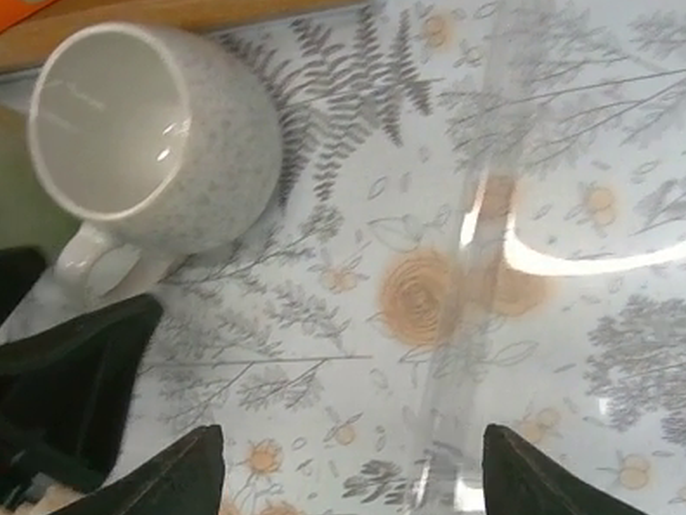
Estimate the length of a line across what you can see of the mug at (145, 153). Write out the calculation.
Real size ≈ 10.2 cm
Opposite edges: (39, 176), (278, 125)
Apparent size = sqrt((278 - 39)^2 + (176 - 125)^2) = 244 px
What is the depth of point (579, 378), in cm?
29.8
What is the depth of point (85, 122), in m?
0.297
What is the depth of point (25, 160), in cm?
32.6
